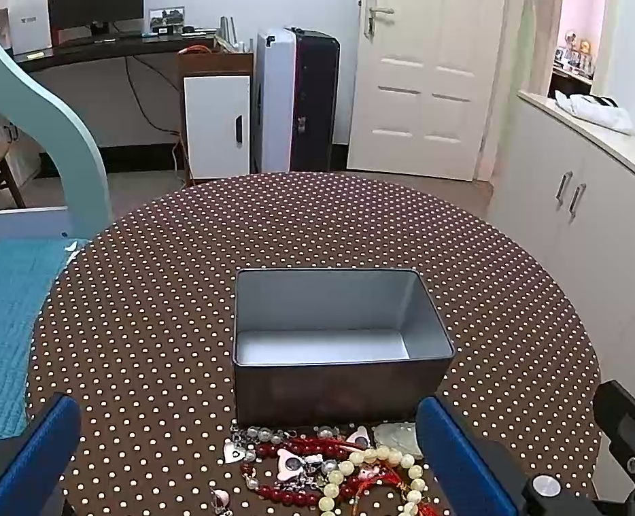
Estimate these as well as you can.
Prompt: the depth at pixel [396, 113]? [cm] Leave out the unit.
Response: 221.4

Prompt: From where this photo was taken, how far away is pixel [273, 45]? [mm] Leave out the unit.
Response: 1588

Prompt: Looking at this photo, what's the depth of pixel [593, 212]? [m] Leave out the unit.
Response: 0.968

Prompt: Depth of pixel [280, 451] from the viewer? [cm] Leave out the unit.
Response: 24.9

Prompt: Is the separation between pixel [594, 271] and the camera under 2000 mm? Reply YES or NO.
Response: YES

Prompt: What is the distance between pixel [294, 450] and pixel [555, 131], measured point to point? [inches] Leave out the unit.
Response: 48.9

